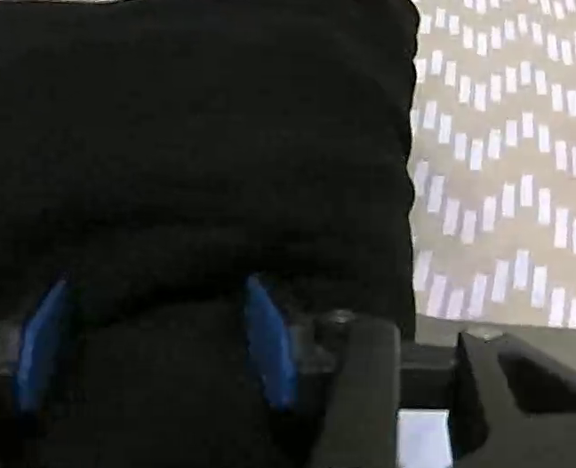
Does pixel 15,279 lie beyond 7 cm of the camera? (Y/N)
Y.
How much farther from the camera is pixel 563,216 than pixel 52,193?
7.8 cm.
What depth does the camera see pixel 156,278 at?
14.1 cm.
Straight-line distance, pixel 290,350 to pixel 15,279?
7.7 cm.
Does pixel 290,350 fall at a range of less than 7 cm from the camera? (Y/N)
N.
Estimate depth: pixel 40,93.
16.5 cm.
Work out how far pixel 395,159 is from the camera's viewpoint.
17.5 cm.
